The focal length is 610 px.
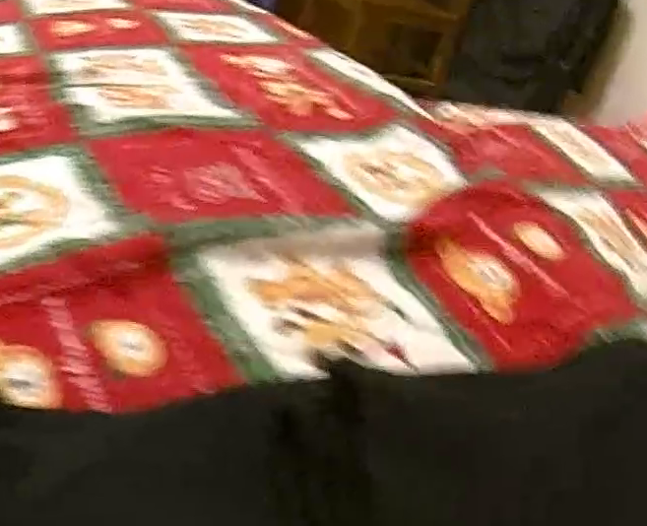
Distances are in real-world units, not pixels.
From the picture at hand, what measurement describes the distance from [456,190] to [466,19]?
177.5 centimetres

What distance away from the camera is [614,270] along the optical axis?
10.70 inches

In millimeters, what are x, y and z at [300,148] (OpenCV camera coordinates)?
(-10, -60, 312)

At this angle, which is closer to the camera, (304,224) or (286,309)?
(286,309)

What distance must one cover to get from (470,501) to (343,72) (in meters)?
0.353

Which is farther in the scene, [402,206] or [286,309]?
[402,206]

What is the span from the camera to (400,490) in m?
0.136

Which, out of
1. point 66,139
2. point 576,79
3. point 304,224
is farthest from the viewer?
point 576,79

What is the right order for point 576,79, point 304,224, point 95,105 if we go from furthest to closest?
point 576,79, point 95,105, point 304,224

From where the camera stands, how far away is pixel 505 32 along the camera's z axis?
1.714 m

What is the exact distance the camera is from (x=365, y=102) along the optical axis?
382mm

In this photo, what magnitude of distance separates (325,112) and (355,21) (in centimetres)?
153.1

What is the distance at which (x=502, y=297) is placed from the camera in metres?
0.247

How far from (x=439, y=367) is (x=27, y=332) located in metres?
0.138

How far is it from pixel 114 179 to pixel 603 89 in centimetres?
179.0

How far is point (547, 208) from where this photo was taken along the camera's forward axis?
11.54 inches

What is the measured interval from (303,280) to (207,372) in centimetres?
5.9

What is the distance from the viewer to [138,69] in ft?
1.187

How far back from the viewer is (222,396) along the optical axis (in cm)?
15.2

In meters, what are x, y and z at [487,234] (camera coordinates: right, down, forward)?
(0.076, -0.016, 0.273)

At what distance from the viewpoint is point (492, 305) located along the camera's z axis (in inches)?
9.59

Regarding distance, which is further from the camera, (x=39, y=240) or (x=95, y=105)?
(x=95, y=105)

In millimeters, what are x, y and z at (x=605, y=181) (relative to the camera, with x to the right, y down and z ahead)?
(194, -65, 382)
